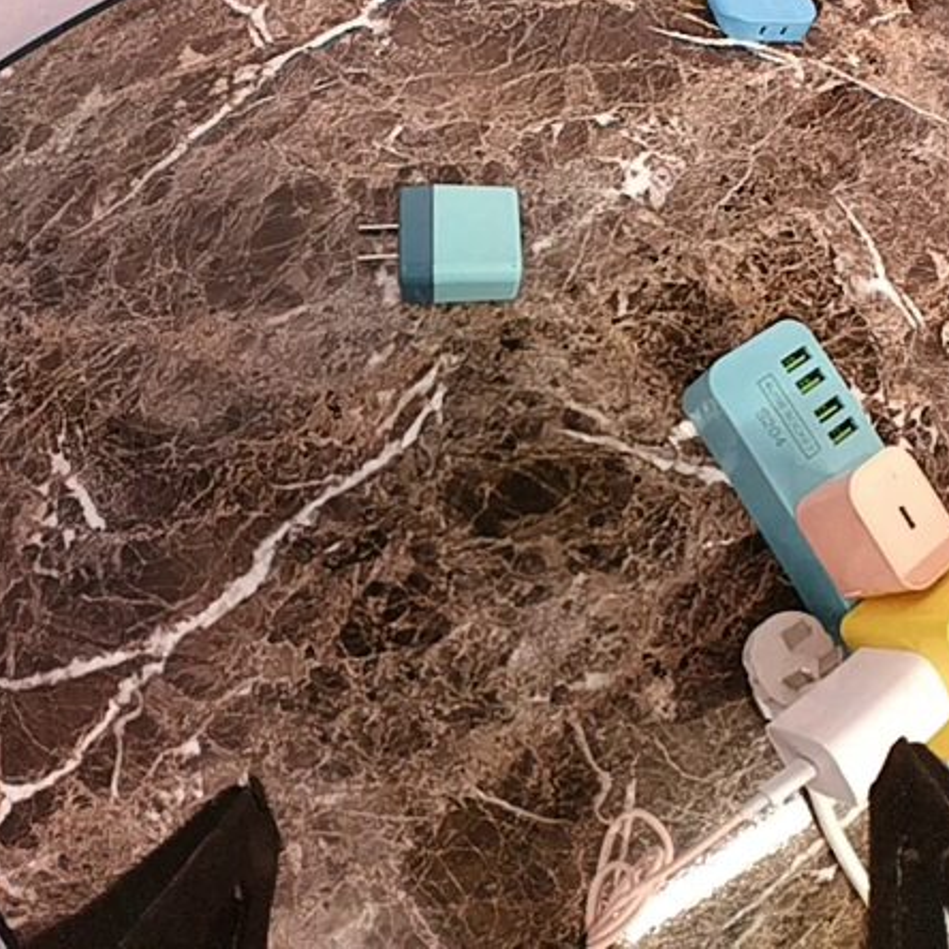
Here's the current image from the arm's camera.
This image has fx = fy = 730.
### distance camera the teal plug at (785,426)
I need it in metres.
0.247 meters

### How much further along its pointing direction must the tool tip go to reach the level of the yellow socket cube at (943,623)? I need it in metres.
0.077 meters

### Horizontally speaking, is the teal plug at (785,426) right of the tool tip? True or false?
true

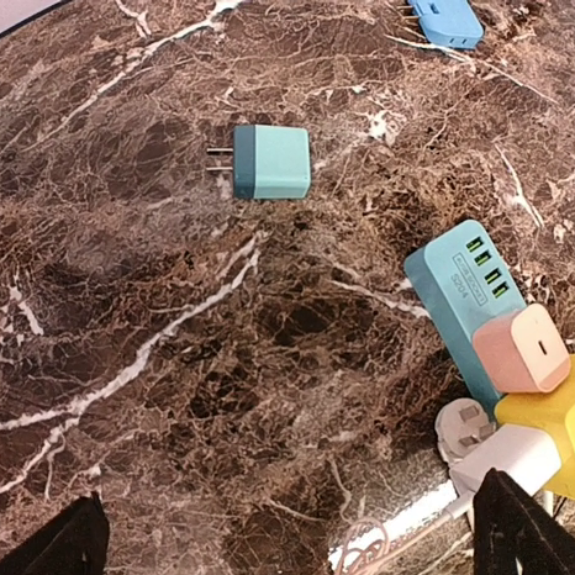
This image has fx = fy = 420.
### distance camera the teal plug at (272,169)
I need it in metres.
0.233 meters

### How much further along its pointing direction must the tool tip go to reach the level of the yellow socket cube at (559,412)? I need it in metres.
0.060 meters

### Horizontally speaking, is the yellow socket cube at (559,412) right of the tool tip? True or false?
true

